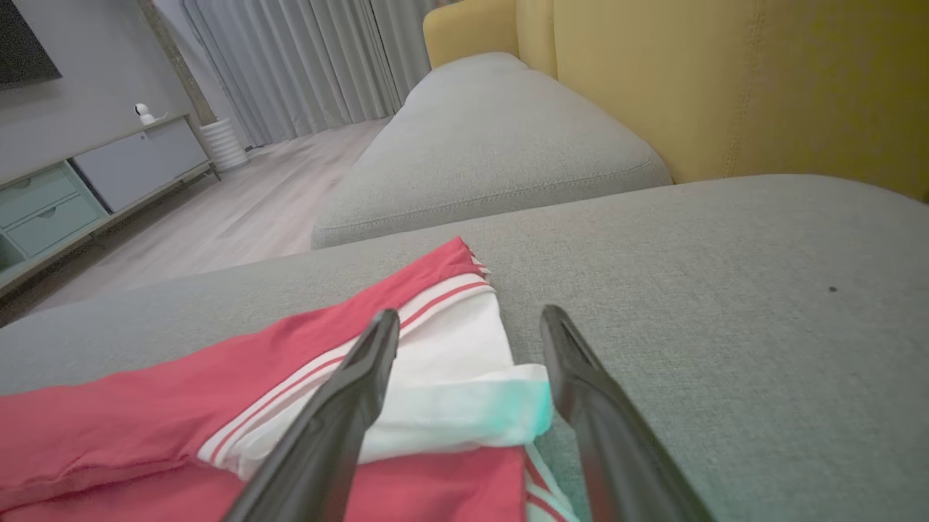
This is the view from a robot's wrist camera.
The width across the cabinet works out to 319 millimetres.
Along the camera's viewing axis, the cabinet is 1846 millimetres out.
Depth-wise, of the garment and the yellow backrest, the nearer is the garment.
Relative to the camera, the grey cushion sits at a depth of 177 millimetres.
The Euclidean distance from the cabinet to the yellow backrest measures 2672 millimetres.
